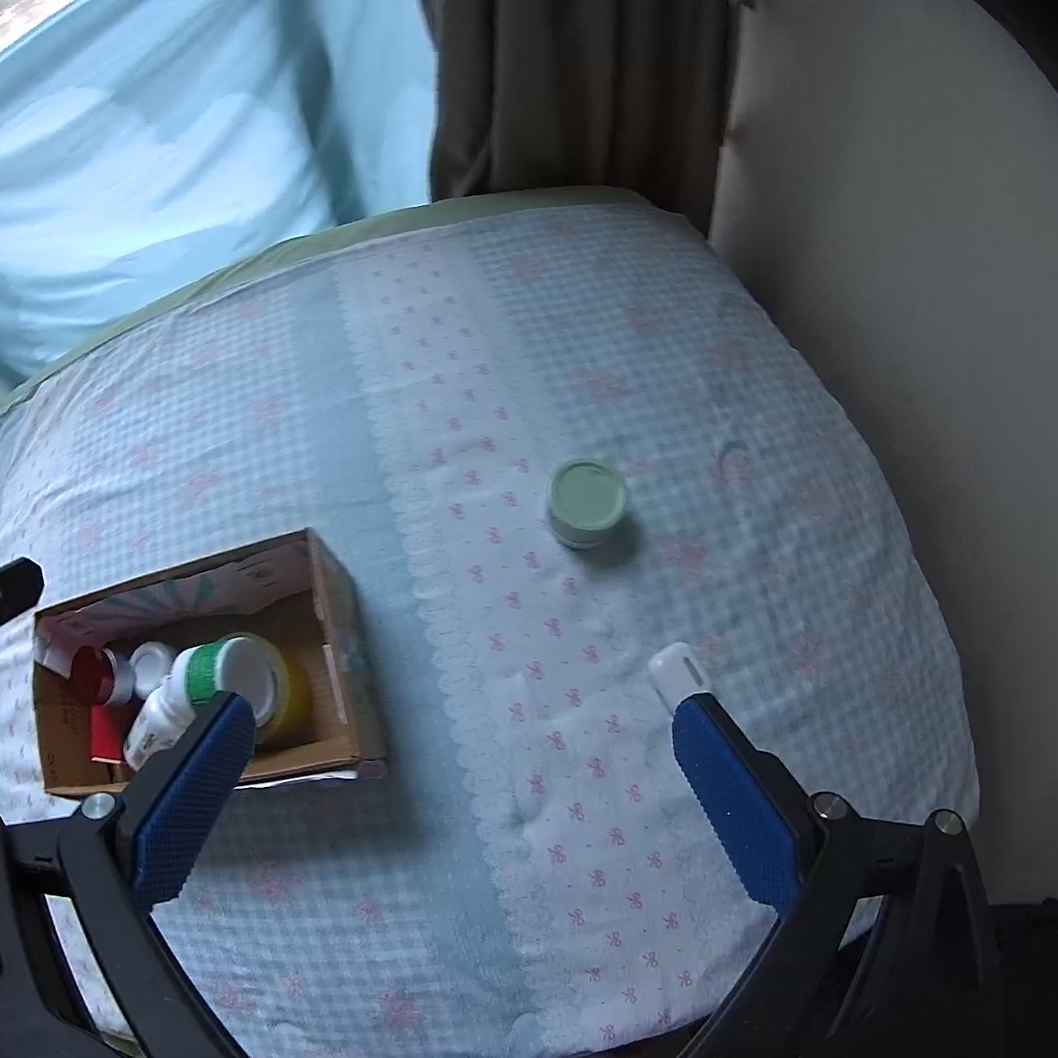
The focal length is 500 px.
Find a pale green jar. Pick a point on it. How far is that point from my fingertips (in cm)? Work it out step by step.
Where the fingertips would meet: at (463, 694), depth ≈ 12.9 cm
Pale green jar: at (588, 503), depth ≈ 39.9 cm
Forward = object depth − fingertip depth = 39.9 − 12.9 = 27.0 cm
Right of the fingertips ≈ 10.4 cm
Down from the fingertips ≈ -8.0 cm
Straight-line distance = √(forward² + right² + down²) = √(27.0² + 10.4² + (-8.0)²) = 30.0 cm
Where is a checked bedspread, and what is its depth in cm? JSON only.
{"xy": [460, 391], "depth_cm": 49.0}
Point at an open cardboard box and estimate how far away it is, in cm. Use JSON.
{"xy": [346, 644], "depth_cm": 34.9}
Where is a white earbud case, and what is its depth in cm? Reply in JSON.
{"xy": [677, 668], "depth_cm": 36.6}
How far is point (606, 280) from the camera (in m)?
0.531
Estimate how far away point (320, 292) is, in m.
0.571
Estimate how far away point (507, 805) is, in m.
0.355
